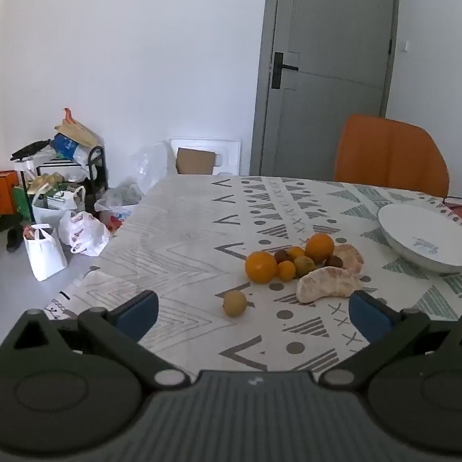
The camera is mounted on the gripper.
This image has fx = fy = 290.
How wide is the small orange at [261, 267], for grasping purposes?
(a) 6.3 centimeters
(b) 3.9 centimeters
b
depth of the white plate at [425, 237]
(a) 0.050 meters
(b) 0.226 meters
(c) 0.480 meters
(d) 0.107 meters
c
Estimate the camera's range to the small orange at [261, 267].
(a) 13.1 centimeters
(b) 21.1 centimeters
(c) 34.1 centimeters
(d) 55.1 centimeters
c
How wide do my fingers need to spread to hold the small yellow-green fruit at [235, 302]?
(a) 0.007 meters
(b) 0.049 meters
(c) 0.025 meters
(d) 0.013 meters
c
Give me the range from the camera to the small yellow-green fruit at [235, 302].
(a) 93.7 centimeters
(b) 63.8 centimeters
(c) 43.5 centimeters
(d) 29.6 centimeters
d
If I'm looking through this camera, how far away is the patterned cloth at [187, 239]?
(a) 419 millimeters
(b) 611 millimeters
a
